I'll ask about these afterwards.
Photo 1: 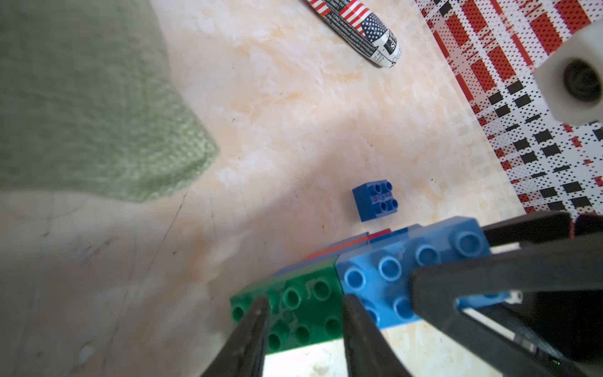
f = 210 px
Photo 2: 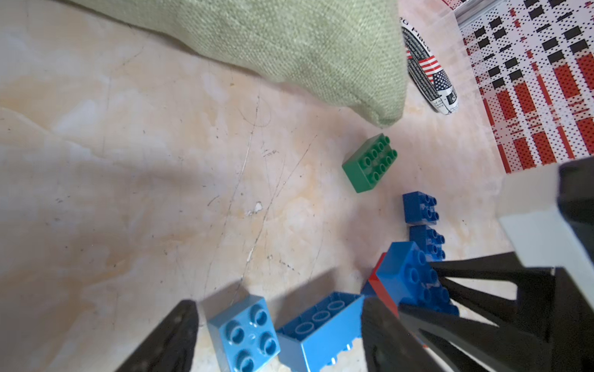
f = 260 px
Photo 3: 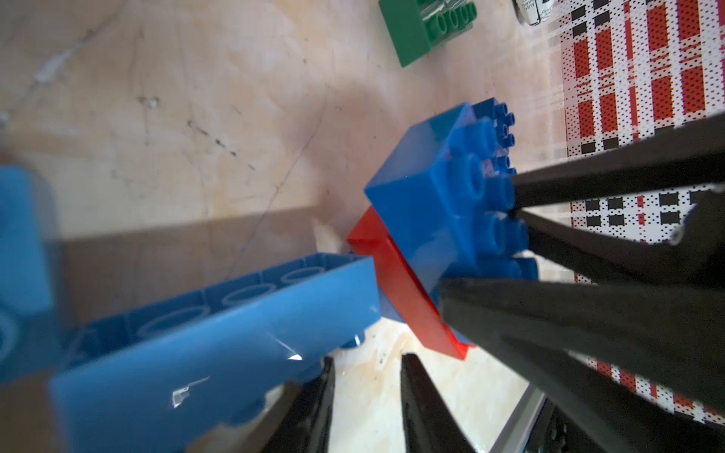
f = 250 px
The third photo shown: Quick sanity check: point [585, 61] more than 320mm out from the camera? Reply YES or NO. YES.
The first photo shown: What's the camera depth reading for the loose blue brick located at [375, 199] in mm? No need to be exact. Somewhere near 194mm.
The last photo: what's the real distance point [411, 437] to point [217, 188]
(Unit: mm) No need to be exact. Looks like 97mm.
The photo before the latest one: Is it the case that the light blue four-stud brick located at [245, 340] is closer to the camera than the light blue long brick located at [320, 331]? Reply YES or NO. YES.
